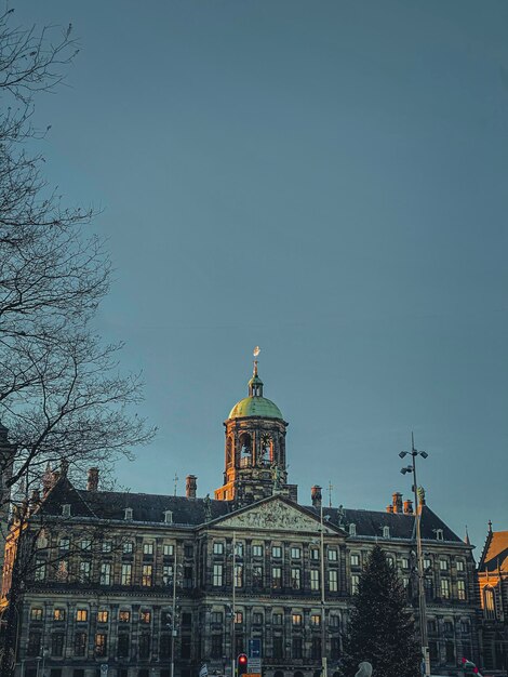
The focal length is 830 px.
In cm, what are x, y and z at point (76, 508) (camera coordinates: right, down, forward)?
(-542, 519, 2542)

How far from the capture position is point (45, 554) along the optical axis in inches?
3066

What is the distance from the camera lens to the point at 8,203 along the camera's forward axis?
12961 mm

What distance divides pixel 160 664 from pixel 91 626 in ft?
24.7

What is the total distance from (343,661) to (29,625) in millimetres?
34577

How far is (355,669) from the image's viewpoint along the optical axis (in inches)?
2082

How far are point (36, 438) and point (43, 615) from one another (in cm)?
6661

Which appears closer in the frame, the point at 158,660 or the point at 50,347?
the point at 50,347

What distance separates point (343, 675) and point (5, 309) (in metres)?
47.4

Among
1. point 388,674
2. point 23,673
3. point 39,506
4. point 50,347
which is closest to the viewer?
point 50,347

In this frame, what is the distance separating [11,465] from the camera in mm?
16703

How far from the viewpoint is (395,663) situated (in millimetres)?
52250

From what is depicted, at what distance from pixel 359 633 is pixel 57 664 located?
3363 centimetres

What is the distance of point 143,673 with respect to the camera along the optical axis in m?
78.6

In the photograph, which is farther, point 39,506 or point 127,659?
point 127,659

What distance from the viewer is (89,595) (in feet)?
262

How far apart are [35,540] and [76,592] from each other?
64.0 metres

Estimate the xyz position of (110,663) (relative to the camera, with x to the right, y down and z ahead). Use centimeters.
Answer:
(-1336, 3029, 7781)

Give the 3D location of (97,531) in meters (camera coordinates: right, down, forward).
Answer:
(-3.75, 4.63, 20.03)

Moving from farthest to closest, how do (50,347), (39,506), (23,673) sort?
(23,673) → (39,506) → (50,347)

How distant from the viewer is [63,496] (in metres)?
18.2

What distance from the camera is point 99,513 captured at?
2023 cm
